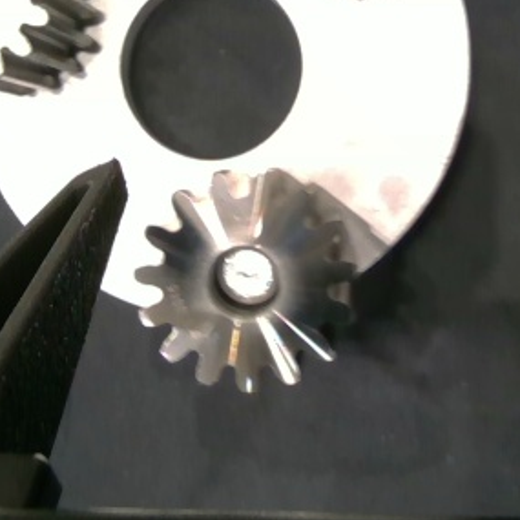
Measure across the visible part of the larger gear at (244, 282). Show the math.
Physical size ≈ 4.9 cm
Edge pixels: (241, 177), (249, 392)
Size in the image = √((249 - 241)² + (392 - 177)²) = 215 px
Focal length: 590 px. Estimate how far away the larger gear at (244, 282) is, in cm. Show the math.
Depth = focal length × physical size / size in the image = 590 × 4.9 / 215 = 13.4 cm
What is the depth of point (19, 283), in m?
0.091
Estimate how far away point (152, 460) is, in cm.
17.5
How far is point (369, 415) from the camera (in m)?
0.171
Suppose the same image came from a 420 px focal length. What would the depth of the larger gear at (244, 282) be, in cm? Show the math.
Depth = focal length × physical size / size in the image = 420 × 4.9 / 215 = 9.6 cm
